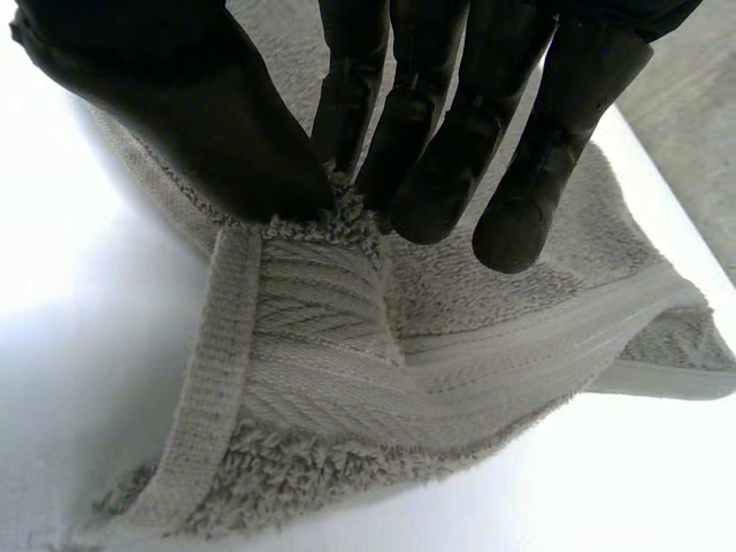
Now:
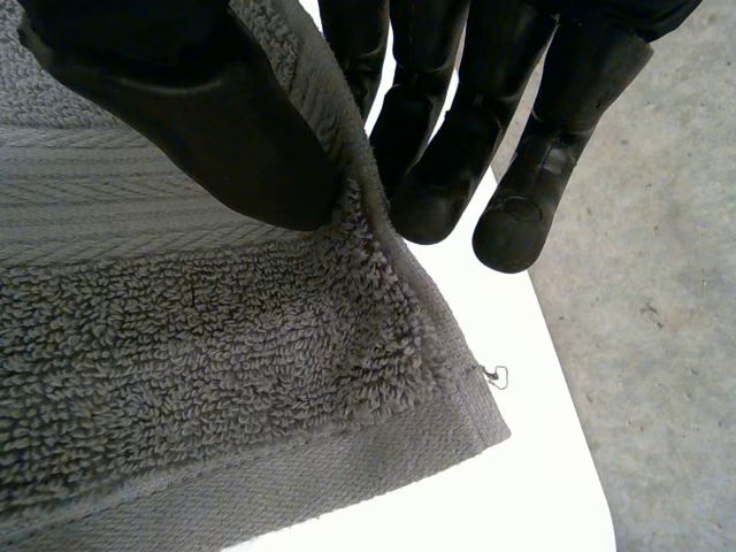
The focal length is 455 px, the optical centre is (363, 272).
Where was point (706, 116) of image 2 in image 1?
out of view
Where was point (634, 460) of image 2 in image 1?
out of view
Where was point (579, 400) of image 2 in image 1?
out of view
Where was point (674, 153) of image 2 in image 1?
out of view
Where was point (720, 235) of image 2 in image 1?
out of view
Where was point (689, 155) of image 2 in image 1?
out of view
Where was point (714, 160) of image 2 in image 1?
out of view
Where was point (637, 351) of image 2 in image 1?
out of view
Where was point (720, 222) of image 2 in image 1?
out of view
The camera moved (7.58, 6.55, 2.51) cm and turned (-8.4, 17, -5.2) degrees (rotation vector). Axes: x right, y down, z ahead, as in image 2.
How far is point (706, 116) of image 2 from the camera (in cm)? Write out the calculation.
In image 1: out of view, so can't triangulate
Depth by eye ~ 43.1 cm
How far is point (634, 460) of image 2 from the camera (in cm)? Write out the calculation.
In image 1: out of view, so can't triangulate
Depth by eye ~ 49.1 cm
